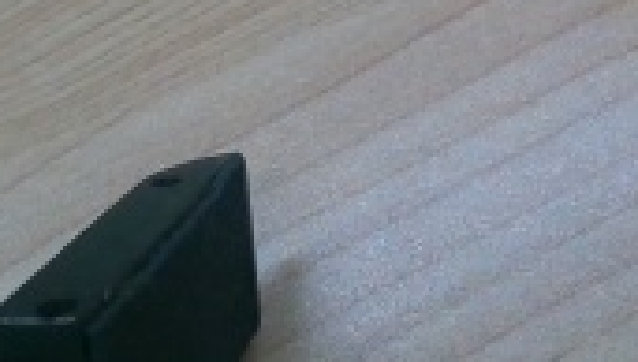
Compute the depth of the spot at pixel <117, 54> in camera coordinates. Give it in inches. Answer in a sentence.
Seen from the camera, the spot at pixel <117, 54> lies at a depth of 5.2 inches.

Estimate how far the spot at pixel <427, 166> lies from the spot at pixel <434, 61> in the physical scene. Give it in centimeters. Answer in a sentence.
The distance from the spot at pixel <434, 61> to the spot at pixel <427, 166> is 1.8 centimeters.

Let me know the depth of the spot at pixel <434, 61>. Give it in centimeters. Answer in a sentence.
The spot at pixel <434, 61> has a depth from the camera of 12.1 centimeters.

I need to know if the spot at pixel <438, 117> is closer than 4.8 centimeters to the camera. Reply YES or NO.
NO.

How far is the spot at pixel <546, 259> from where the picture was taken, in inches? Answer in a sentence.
From the viewpoint of this photo, the spot at pixel <546, 259> is 4.1 inches away.

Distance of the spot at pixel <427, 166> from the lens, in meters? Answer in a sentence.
The estimated depth of the spot at pixel <427, 166> from the camera is 0.114 meters.

